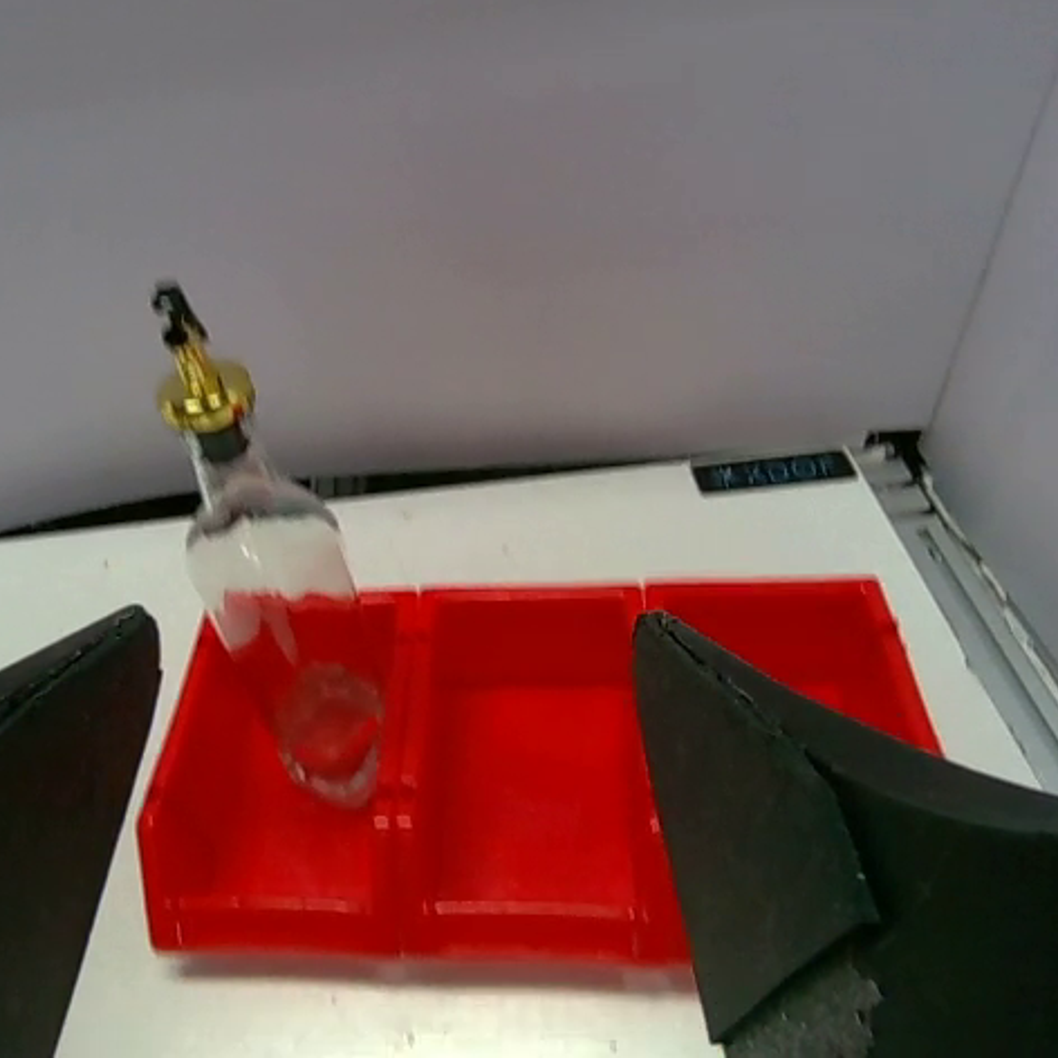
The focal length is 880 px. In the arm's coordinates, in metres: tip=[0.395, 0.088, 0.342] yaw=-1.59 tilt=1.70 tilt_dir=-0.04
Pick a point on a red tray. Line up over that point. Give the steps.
Red tray: at (507, 834)
Where the gripper would land: below the picture
Error right in the picture ≈ 0.001 m
Error up in the picture ≈ 0.127 m
Picture right, in the arm's axes = (cos(yaw), sin(yaw)) = (cos(-1.59), sin(-1.59)) = (-0.019, -1.000)
Picture up, in the arm's axes = (-sin(yaw), cos(yaw)) = (1.000, -0.019)
Move = error right * picture right + error up * picture up = 0.001 * (-0.019, -1.000) + 0.127 * (1.000, -0.019) = (0.127, -0.003) m
New position = tip + move = (0.395, 0.088) + (0.127, -0.003) = (0.522, 0.085) m
Length of the move = sqrt(0.127^2 + (-0.003)^2) = 0.127 m
Lined up before moving (within 0.02 m)? 0.127 >= 0.02, so no
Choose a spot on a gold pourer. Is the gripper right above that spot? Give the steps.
Gold pourer: at (209, 395)
Where the gripper would land: below the picture
Error right in the picture ≈ -0.081 m
Error up in the picture ≈ 0.162 m
Picture right, in the arm's axes = (cos(yaw), sin(yaw)) = (cos(-1.59), sin(-1.59)) = (-0.019, -1.000)
Picture up, in the arm's axes = (-sin(yaw), cos(yaw)) = (1.000, -0.019)
Move = error right * picture right + error up * picture up = -0.081 * (-0.019, -1.000) + 0.162 * (1.000, -0.019) = (0.164, 0.078) m
New position = tip + move = (0.395, 0.088) + (0.164, 0.078) = (0.559, 0.166) m
Length of the move = sqrt(0.164^2 + 0.078^2) = 0.182 m
Lined up (within 0.02 m)? 0.182 >= 0.02, so no
